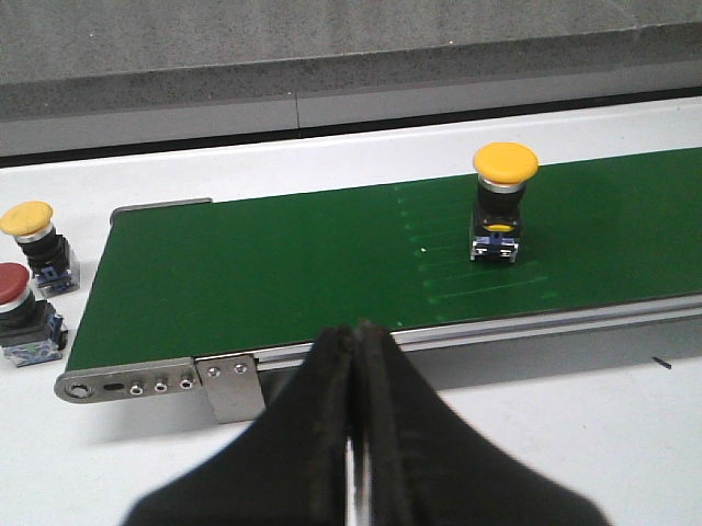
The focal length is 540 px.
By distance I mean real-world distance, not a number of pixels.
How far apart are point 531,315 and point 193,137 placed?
1.427ft

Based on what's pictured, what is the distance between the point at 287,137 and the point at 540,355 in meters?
0.383

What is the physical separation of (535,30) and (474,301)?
0.385 m

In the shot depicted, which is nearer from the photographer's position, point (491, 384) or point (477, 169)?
point (477, 169)

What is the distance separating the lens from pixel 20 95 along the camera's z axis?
54.9 centimetres

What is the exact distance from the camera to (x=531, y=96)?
2.062 ft

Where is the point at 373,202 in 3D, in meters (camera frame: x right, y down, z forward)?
(0.017, -0.029, 0.420)

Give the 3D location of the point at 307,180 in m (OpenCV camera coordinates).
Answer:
(-0.046, -0.061, 0.562)

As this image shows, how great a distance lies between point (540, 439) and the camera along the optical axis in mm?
341

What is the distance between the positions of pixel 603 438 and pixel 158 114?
1.681 ft

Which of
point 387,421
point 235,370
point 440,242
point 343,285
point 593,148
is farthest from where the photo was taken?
point 593,148

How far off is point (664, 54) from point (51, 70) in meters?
0.656

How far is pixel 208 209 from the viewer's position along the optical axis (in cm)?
42.1

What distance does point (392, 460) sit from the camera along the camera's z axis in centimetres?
6.9

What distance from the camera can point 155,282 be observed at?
1.195ft

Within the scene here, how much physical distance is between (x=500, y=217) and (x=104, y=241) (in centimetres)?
36.0

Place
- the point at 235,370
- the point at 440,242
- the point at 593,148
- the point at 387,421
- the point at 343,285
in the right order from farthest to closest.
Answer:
the point at 593,148 > the point at 440,242 > the point at 343,285 > the point at 235,370 > the point at 387,421

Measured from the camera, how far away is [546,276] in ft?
1.152

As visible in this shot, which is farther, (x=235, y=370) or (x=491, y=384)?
(x=491, y=384)

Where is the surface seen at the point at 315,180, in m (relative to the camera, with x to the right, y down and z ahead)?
(-0.038, -0.061, 0.561)

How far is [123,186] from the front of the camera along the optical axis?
0.563 m

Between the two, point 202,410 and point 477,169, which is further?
point 202,410

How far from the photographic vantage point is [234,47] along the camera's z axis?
1.902 feet
